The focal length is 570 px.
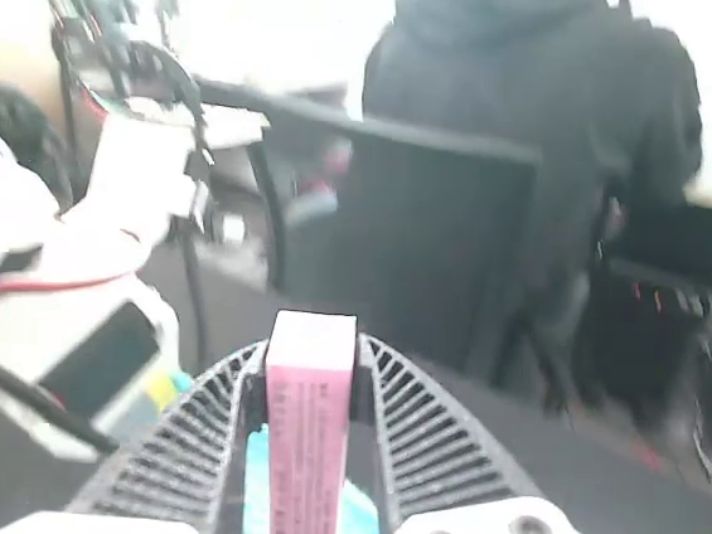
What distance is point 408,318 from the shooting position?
0.771 m

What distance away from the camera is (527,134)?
2.365 feet

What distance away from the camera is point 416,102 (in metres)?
0.771

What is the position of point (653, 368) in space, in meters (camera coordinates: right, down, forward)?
(0.732, 0.249, 1.442)

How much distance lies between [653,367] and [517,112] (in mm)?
998

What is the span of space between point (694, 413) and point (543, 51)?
1095 mm

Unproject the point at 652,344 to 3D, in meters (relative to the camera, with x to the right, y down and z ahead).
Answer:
(0.716, 0.187, 1.414)

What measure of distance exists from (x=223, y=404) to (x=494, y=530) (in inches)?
2.01

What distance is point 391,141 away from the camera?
647 mm

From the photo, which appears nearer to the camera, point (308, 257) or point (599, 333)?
point (308, 257)

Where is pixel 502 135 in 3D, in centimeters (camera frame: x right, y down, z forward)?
(18.6, -16.8, 73.1)

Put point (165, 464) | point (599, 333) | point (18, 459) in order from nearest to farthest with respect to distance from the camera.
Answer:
point (165, 464) → point (18, 459) → point (599, 333)

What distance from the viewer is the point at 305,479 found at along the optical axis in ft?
0.442

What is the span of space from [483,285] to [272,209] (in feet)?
1.022

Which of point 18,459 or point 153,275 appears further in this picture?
point 153,275

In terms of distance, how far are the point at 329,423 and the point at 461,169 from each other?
53.5cm

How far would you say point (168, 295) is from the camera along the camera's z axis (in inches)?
23.05

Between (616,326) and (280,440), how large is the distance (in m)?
1.470

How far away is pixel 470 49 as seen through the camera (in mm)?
730

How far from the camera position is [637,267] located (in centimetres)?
133.1

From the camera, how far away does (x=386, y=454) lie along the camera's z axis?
0.093 metres

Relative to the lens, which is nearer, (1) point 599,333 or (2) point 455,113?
(2) point 455,113

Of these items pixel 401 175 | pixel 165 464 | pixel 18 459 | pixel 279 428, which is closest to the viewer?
pixel 165 464
